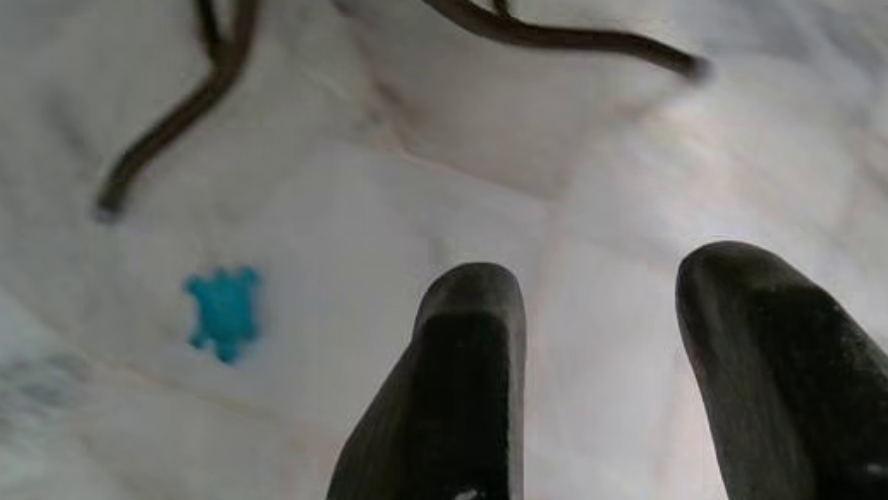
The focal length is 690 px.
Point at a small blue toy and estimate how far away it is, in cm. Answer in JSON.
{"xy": [225, 294], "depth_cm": 66.4}
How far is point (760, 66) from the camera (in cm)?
77.5
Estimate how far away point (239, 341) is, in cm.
66.1
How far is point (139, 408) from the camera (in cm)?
65.7
